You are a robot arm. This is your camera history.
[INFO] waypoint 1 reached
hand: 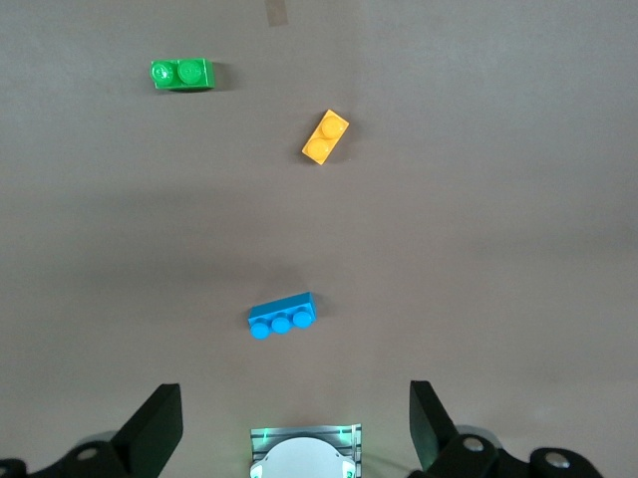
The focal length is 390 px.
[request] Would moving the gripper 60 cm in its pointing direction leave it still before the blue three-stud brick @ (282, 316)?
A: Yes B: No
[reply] B: No
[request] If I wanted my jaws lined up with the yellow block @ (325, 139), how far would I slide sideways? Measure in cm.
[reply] right by 1.4 cm
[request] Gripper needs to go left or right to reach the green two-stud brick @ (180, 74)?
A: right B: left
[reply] B: left
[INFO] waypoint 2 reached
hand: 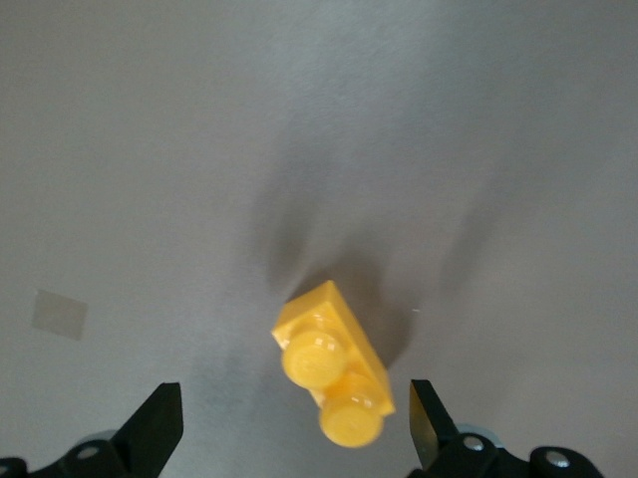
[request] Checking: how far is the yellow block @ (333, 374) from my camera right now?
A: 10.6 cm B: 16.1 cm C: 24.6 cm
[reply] B: 16.1 cm
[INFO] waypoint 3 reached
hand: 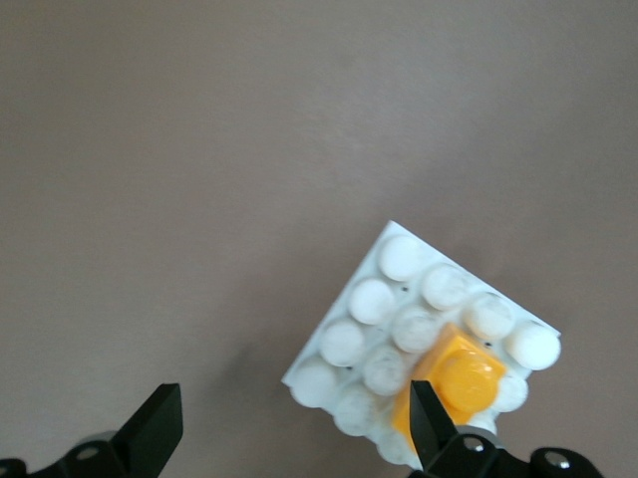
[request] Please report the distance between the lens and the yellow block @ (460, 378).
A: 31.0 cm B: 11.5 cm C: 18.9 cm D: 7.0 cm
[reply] C: 18.9 cm
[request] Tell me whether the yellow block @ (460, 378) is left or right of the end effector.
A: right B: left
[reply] A: right
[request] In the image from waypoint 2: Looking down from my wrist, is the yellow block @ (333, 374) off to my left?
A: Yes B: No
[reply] B: No
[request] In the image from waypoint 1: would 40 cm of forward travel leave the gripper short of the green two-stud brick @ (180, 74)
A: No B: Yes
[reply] A: No
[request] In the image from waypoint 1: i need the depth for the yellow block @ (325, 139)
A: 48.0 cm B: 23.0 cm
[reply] A: 48.0 cm
